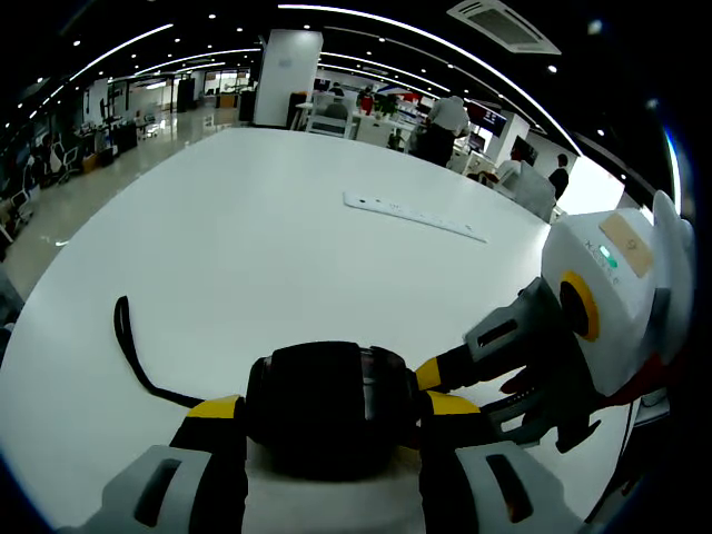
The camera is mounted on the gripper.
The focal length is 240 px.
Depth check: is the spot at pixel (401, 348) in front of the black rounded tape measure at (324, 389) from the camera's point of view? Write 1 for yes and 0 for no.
0

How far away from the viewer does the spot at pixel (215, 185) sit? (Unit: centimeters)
approximately 33.0 centimeters

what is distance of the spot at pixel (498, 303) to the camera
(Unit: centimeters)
approximately 28.0 centimeters

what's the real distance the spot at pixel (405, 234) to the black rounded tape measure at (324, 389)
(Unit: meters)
approximately 0.299 meters

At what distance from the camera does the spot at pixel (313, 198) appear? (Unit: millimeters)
approximately 352 millimeters

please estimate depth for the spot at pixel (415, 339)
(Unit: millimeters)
approximately 208 millimeters

